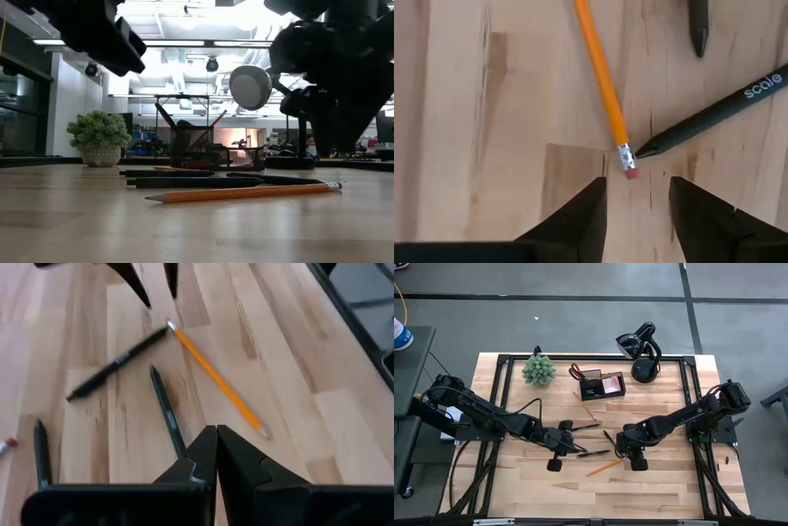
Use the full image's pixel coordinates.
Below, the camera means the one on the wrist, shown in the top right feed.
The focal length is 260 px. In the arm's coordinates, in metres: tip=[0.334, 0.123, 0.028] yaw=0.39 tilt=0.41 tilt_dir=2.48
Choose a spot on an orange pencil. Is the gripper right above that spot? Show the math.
Orange pencil: pixel (601, 75)
Spot straight below the gripper: (650, 175)
Error right in the image ≈ -0.027 m
Error up in the image ≈ 0.055 m
Image right, in the arm's axes = (cos(yaw), sin(yaw)) = (cos(0.39), sin(0.39)) = (0.925, 0.380)
Image up, in the arm's axes = (-sin(yaw), cos(yaw)) = (-0.380, 0.925)
Move = error right × image right + error up × image up = -0.027 × (0.925, 0.380) + 0.055 × (-0.380, 0.925) = (-0.046, 0.041) m
Goal = tip + move = (0.334, 0.123) + (-0.046, 0.041) = (0.288, 0.164) m
Distance to move = √((-0.046)² + 0.041²) = 0.062 m
Lined up (within 0.02 m)? 0.062 ≥ 0.02, so no
